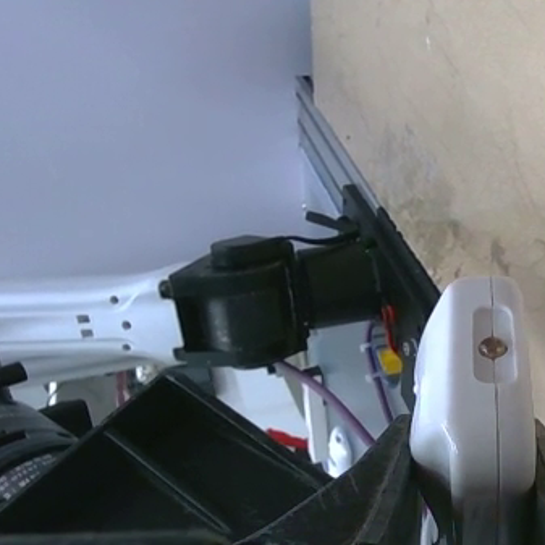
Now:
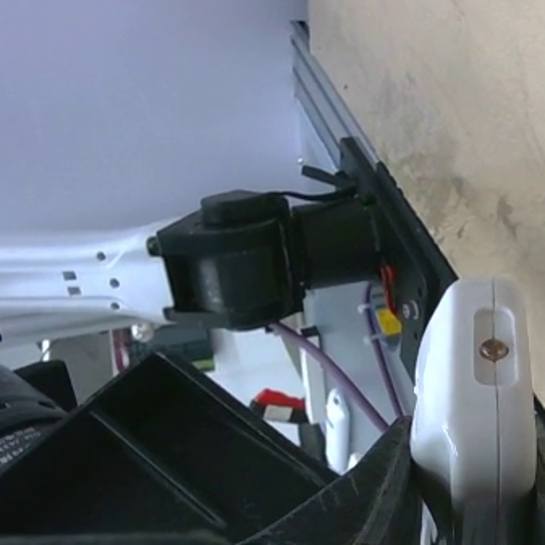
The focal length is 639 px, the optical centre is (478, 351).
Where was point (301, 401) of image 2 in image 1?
[304, 441]
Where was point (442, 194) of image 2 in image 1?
[439, 238]
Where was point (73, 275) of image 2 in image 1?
[87, 319]
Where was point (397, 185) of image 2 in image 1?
[396, 228]
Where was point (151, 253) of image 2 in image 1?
[162, 295]
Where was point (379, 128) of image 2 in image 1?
[379, 176]
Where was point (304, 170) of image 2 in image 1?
[308, 215]
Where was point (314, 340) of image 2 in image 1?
[317, 378]
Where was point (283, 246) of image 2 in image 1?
[289, 288]
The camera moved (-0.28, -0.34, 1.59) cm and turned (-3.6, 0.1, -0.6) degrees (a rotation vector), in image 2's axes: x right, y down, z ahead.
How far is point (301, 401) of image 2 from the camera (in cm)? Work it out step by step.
Match in image 1: (304, 441)
Lens distortion: small
Corrected for the turn = (304, 441) rotated by (3.6, -0.1, 0.6) degrees = (303, 399)
Shift in x = 303 - 301 = 2 px, too small to triangulate
Depth by eye ≈ 102.2 cm
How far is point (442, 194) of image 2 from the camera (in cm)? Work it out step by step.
Match in image 1: (439, 238)
Lens distortion: small
Corrected for the turn = (439, 238) rotated by (3.6, -0.1, 0.6) degrees = (439, 196)
Shift in x = 439 - 442 = -3 px, too small to triangulate
Depth by eye ≈ 38.1 cm
